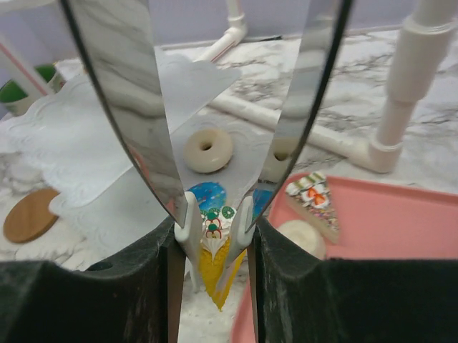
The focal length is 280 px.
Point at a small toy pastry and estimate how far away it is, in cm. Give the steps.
Location: (209, 149)
Edge pixels: (184, 151), (232, 151)
Apparent span = 232 − 184 = 48 px
True span ≈ 6.6 cm
Depth = focal length × true span ÷ apparent span = 280 × 6.6 ÷ 48 = 38.5 cm
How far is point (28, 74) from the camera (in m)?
0.32
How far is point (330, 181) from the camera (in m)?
0.33
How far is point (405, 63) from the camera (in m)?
0.21
